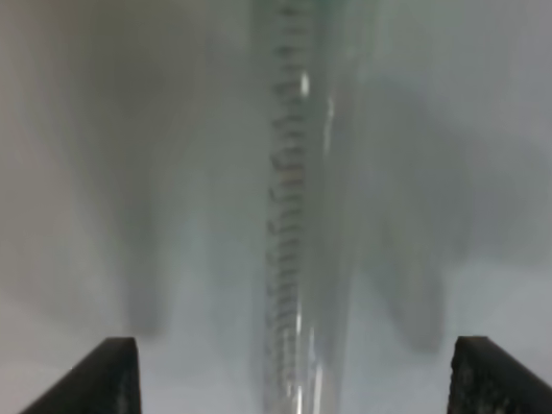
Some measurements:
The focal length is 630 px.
How much distance separates the camera from the spot at pixel x=394, y=93 (inches)? Round it. Leave out the unit.
5

Next, the distance between the spot at pixel x=202, y=402 and the spot at pixel x=38, y=51. (Unit: inches) Round it. Leave out the unit.
3

Estimate the real-world distance between the spot at pixel x=489, y=72 and the test tube located at x=298, y=240. (Unit: inches) Round it. Leave out the unit.
2

Which one is farther, camera-wise: the spot at pixel x=120, y=406 or the spot at pixel x=388, y=238?
spot at pixel x=388, y=238

The test tube located at x=298, y=240 closer than 4 inches to the lens?
Nope.

depth from camera for the spot at pixel x=38, y=51
(Unit: inches) Round it. Leave out the unit.
5

